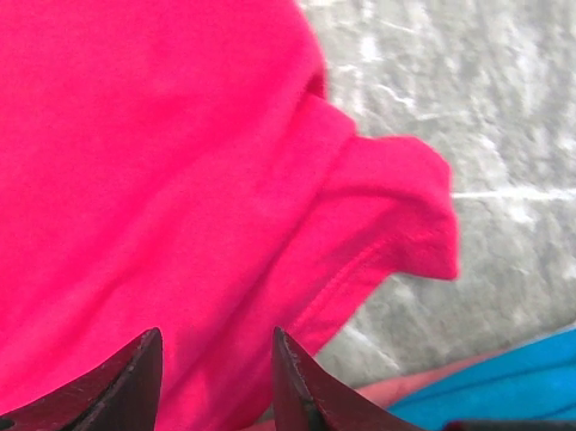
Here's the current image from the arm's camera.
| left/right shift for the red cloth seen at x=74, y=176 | Left: 53 mm. |
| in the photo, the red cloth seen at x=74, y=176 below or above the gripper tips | Above. |
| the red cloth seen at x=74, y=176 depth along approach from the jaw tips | 58 mm. |
